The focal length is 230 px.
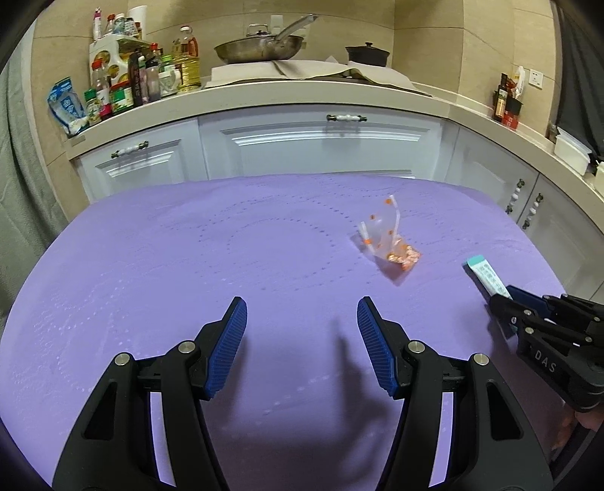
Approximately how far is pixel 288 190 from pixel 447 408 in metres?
0.29

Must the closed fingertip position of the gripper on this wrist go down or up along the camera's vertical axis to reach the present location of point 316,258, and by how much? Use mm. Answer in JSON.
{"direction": "up", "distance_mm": 22}

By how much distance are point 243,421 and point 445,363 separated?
0.11m

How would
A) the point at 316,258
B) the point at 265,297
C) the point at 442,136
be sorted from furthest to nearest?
the point at 442,136, the point at 316,258, the point at 265,297

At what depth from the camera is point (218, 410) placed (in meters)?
0.11

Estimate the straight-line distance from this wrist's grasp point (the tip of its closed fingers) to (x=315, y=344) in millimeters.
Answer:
37

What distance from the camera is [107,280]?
0.18 m

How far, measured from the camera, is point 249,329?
0.15 metres

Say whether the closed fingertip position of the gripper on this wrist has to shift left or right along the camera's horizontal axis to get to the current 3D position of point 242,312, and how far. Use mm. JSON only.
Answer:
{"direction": "left", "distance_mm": 31}

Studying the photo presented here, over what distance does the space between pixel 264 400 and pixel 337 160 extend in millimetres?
661

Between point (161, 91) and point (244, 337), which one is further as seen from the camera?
point (161, 91)

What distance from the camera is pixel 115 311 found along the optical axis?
0.499ft

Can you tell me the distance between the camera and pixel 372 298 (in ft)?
0.57

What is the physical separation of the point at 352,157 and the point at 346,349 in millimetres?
637

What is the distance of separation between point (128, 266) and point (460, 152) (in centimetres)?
92.5

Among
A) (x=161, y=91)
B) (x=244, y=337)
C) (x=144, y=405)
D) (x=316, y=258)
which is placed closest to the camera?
(x=144, y=405)

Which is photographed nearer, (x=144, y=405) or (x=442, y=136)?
(x=144, y=405)

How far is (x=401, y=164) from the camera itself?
2.404 ft

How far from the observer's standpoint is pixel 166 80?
1.545ft

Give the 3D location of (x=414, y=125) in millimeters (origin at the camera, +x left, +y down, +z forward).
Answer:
(-369, -393, 637)

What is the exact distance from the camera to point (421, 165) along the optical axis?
75.7cm

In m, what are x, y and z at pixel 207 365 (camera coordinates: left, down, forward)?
(0.034, 0.042, 0.069)

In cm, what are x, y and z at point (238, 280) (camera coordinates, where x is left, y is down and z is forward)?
(5.4, 3.0, 18.7)

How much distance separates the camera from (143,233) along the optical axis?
23.3 cm

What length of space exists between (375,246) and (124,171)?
662 millimetres

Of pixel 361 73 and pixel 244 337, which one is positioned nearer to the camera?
pixel 244 337

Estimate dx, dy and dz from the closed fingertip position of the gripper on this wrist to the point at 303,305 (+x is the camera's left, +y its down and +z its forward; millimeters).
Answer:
(0, 11, 40)
